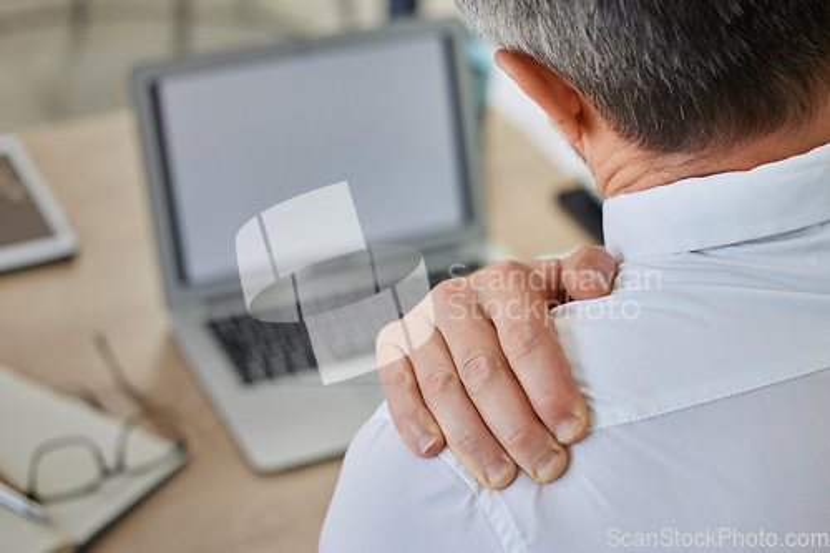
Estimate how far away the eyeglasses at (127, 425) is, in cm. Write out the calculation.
Edges: (107, 341), (26, 495)
Real size ≈ 19.8 cm
Apparent size = √((107 − 26)² + (495 − 341)²) = 174 px
Focal length ≈ 950 px
Distance from the camera = focal length × real size / apparent size = 950 × 19.8 / 174 = 108.1 cm
